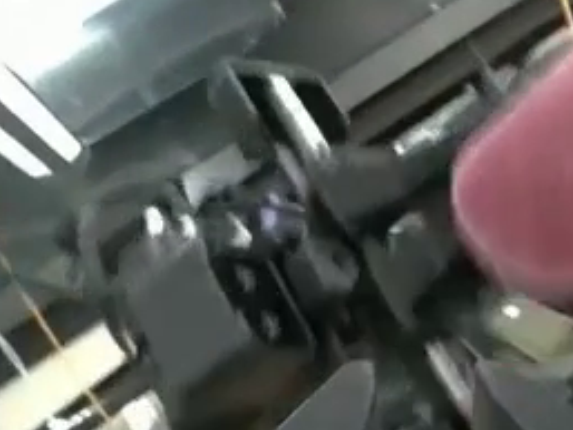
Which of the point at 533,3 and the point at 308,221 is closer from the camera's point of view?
the point at 308,221

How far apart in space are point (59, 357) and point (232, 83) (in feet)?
11.555

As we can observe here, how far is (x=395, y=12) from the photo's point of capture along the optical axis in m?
3.557

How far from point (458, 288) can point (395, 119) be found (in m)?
3.394

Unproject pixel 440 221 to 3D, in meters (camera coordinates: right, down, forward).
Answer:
(0.053, 0.002, 0.244)

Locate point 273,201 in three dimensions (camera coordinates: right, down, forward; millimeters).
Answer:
(-4, -5, 271)

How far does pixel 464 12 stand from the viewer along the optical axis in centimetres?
358.5

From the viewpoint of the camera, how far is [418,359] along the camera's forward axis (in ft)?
0.789

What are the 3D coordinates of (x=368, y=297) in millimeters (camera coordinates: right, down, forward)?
(29, 29, 250)

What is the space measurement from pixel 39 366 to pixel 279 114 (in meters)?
3.561

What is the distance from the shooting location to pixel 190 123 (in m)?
3.620

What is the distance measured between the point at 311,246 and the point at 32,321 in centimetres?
351.5

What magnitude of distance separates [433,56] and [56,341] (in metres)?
2.281

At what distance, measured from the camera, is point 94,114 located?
3285 mm

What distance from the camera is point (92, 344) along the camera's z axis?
362.6cm

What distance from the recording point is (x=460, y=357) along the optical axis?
0.243 metres

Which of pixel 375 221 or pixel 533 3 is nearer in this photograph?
pixel 375 221

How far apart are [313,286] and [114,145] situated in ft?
11.289

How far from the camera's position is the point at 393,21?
3.553m

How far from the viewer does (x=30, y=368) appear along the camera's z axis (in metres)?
3.554

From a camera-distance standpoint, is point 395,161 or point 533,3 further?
point 533,3
